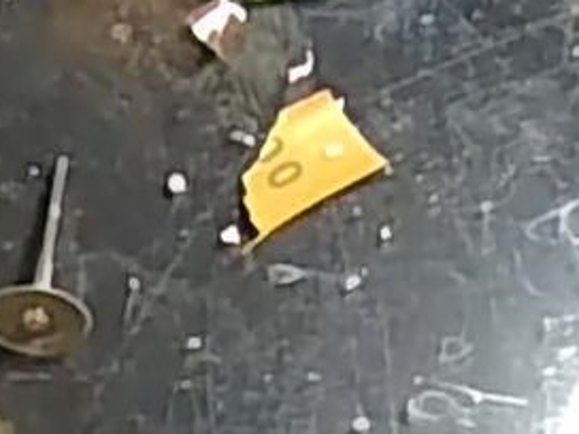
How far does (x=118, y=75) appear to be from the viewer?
0.340 m

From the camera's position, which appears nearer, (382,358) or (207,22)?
(382,358)

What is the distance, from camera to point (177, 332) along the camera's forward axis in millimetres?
306

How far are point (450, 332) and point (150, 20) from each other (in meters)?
0.109

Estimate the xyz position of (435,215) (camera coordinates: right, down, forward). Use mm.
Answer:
(32, 0, 314)

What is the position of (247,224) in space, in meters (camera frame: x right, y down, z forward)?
(-0.009, 0.002, 0.315)

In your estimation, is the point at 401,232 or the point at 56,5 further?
the point at 56,5

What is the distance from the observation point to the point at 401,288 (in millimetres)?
307

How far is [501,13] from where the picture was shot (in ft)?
1.110

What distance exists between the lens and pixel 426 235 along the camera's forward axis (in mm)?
312

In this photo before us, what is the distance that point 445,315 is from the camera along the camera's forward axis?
0.302m

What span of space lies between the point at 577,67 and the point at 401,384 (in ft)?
0.293

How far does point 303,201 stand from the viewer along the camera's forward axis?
0.316 meters

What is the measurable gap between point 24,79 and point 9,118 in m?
0.011

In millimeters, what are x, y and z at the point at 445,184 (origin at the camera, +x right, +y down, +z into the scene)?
(35, -7, 317)

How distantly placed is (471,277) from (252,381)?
5.2cm

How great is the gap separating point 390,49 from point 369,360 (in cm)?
7.9

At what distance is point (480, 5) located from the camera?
34.0 cm

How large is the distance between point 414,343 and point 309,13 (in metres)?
0.090

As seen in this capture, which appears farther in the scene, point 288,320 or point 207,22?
point 207,22

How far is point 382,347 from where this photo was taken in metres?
0.301
